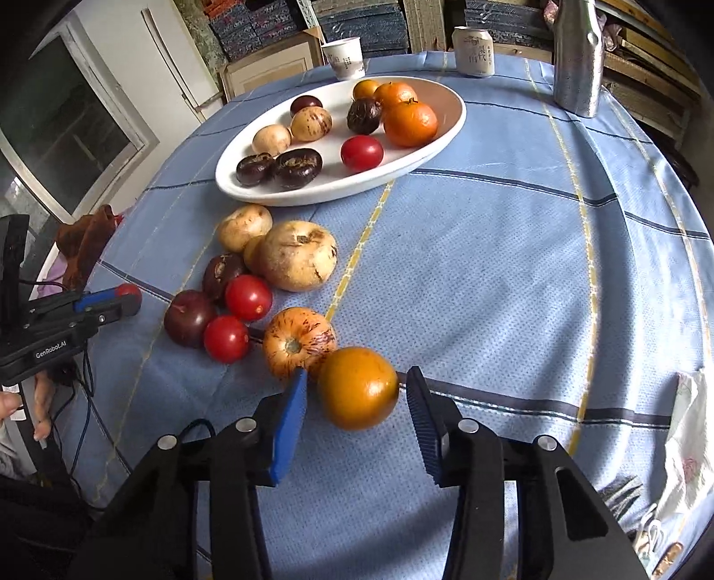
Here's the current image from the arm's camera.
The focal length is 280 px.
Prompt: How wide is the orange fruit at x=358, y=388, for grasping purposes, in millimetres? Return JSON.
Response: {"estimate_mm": 34}

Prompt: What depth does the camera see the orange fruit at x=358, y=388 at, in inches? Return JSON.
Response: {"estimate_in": 4.2}

